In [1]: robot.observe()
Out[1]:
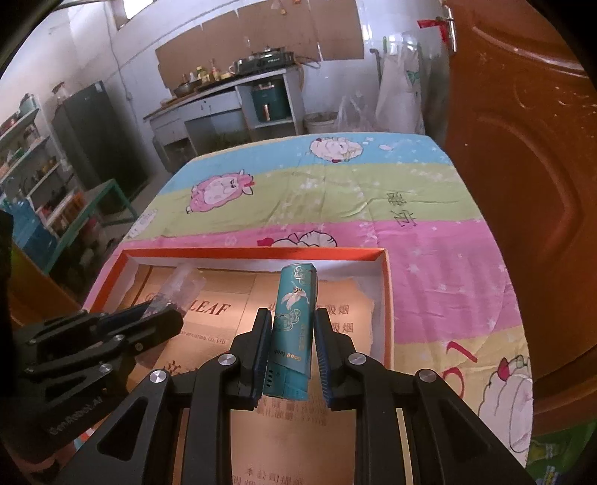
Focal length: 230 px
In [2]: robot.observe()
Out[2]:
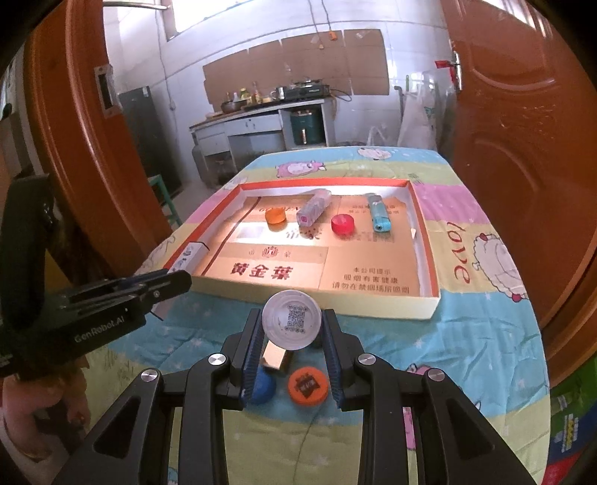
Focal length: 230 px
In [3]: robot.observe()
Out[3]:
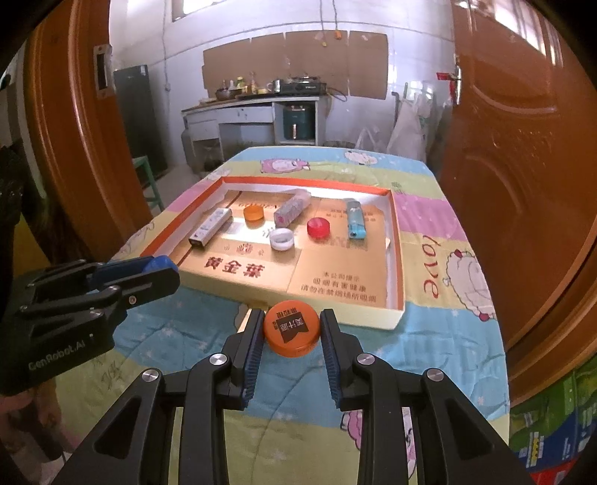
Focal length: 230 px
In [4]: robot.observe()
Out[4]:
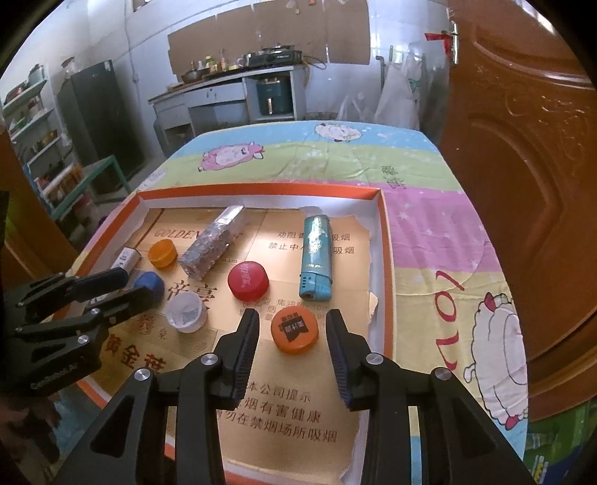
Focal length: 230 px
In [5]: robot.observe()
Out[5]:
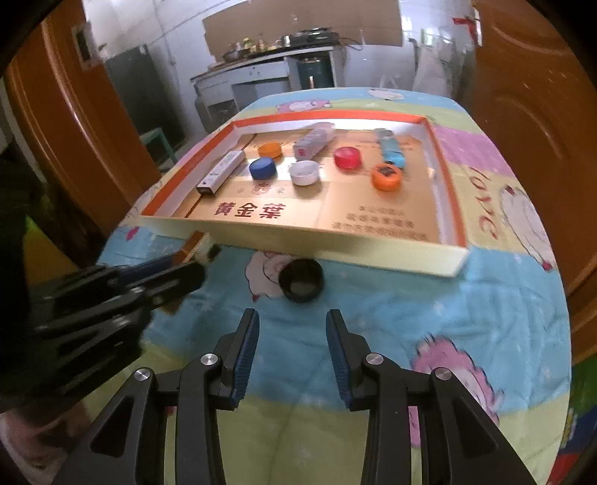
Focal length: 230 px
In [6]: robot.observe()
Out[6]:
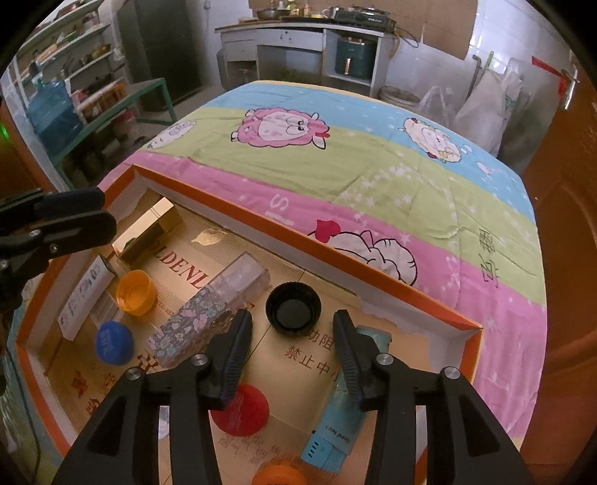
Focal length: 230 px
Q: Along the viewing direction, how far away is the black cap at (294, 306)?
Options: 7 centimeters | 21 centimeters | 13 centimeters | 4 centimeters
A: 13 centimeters
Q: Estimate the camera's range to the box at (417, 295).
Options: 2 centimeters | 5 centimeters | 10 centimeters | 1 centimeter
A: 10 centimeters
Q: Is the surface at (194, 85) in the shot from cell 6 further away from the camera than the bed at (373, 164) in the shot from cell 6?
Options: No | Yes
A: Yes
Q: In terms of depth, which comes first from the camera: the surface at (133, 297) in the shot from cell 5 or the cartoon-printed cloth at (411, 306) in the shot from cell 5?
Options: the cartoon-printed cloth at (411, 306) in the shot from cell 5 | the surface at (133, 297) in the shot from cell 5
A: the surface at (133, 297) in the shot from cell 5
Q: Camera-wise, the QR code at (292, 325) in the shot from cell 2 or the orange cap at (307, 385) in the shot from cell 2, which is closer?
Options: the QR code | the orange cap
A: the QR code
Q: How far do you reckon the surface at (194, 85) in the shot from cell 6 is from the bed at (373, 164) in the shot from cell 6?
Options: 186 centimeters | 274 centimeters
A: 274 centimeters
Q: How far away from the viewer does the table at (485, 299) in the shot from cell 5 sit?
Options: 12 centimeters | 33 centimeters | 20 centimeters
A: 12 centimeters
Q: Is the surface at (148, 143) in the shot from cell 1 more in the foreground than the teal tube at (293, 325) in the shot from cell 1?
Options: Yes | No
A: No
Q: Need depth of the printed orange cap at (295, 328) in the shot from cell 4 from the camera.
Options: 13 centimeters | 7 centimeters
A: 13 centimeters
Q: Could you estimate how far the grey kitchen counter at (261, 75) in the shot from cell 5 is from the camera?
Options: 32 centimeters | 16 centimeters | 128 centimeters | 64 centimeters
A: 128 centimeters
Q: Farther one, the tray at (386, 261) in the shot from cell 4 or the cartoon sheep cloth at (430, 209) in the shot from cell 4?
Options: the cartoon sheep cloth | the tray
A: the cartoon sheep cloth
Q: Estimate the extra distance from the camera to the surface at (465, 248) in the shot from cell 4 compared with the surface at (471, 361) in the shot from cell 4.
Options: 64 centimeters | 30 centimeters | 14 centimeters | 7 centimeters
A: 7 centimeters
